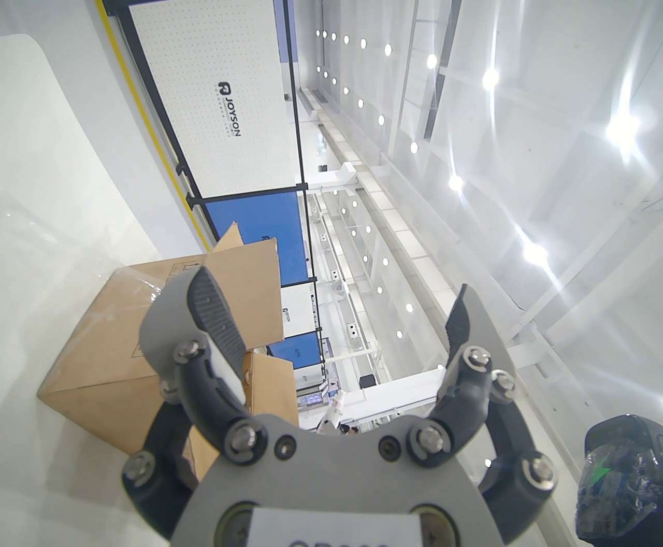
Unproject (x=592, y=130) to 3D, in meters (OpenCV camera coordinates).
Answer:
(2.353, -1.324, 2.052)

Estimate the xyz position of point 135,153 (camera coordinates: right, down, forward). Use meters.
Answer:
(-1.368, -0.814, 1.596)

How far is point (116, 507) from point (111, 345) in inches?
9.45

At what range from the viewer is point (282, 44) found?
71.00 inches

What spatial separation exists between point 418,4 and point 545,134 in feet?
10.720

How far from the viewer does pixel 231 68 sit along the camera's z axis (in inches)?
70.08

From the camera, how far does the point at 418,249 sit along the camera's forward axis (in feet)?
16.845

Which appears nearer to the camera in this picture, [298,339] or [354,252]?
[298,339]

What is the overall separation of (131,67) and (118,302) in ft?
7.484

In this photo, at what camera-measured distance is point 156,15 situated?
4.739ft

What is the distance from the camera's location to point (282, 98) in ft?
6.620

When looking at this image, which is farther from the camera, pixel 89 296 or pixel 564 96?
pixel 564 96

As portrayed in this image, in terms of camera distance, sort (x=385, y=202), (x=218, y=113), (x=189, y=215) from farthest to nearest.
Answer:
1. (x=385, y=202)
2. (x=189, y=215)
3. (x=218, y=113)

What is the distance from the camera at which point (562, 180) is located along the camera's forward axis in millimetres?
2435

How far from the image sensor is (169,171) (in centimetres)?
208.1

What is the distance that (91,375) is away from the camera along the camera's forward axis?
0.257m

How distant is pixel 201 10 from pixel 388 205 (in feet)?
16.200

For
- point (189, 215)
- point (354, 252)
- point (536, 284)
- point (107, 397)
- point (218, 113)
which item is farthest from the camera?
point (354, 252)

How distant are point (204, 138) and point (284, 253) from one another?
1.533 m

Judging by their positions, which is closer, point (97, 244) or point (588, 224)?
point (97, 244)

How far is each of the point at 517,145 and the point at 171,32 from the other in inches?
138.26

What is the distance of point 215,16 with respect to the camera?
153.8 centimetres

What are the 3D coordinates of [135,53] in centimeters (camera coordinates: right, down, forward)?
(-140.3, -152.1, 155.9)
